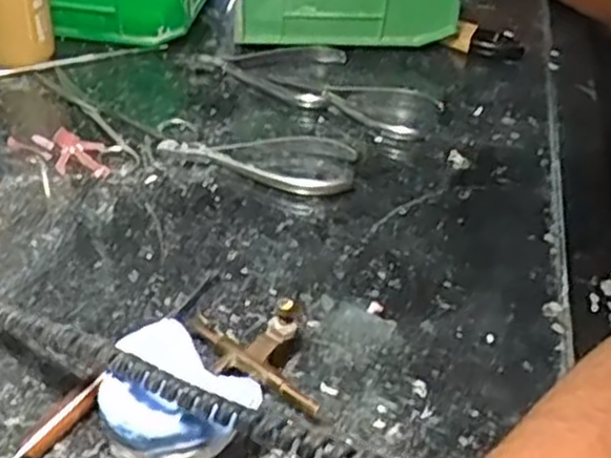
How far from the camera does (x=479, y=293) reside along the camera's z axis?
0.42 meters

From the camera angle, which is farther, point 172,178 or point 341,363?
point 172,178

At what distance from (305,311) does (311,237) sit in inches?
2.23

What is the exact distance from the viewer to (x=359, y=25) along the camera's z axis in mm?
597

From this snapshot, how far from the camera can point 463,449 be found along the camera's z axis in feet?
1.15

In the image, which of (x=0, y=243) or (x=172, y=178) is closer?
(x=0, y=243)

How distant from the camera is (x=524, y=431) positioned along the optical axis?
0.932 ft

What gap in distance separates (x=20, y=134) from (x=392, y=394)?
0.971ft

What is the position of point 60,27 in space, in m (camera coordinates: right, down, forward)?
(-0.193, -0.159, 0.602)

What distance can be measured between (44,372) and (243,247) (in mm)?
128

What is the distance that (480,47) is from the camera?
620mm

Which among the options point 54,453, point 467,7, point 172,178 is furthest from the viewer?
point 467,7

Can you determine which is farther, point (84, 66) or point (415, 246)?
point (84, 66)

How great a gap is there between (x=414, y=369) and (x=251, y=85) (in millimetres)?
265

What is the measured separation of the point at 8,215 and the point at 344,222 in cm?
19.4

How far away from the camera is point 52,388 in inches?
13.97

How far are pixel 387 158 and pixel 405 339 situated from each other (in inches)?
6.37

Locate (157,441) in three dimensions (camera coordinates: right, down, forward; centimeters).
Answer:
(-5.5, 7.9, 29.4)

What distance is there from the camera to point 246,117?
53.9 cm

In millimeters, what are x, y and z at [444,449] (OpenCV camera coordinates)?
(59, 95, 348)

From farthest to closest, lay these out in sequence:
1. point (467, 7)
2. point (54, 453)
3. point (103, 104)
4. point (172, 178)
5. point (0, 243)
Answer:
point (467, 7) > point (103, 104) > point (172, 178) > point (0, 243) > point (54, 453)

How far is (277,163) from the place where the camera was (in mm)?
496

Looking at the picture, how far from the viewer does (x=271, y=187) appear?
47.6 centimetres
